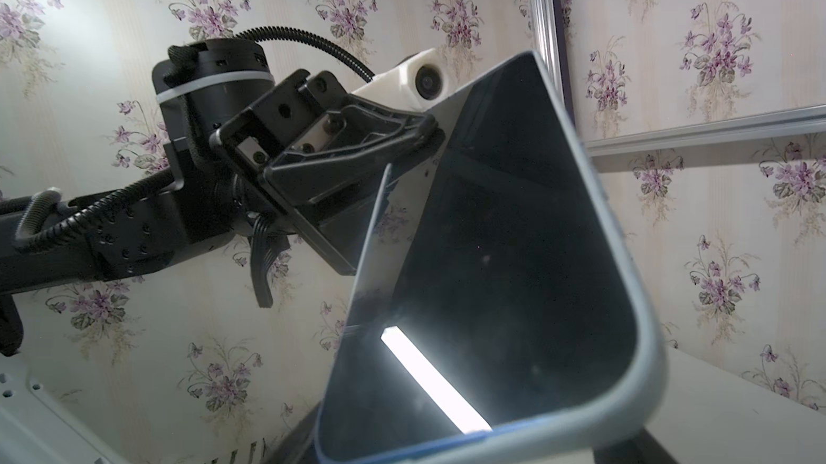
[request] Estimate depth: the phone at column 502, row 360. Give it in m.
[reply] It's roughly 0.062 m from the lens.
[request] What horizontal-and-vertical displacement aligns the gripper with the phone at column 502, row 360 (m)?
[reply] 0.007 m right and 0.038 m up to line up with the phone at column 502, row 360.
